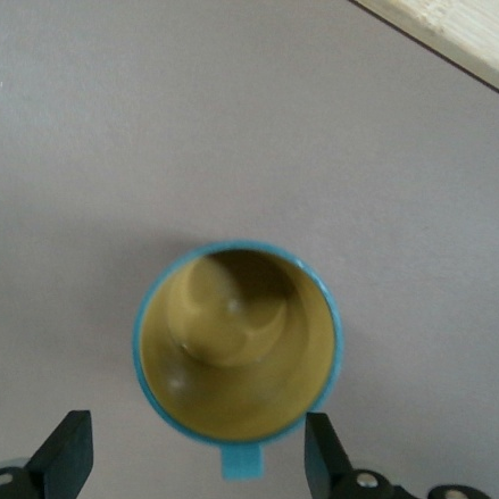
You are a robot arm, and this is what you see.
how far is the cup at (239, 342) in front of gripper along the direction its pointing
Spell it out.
Four inches
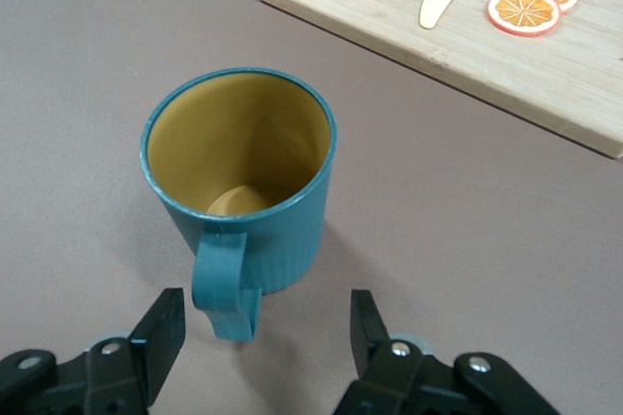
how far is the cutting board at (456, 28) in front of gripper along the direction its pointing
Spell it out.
Eight inches
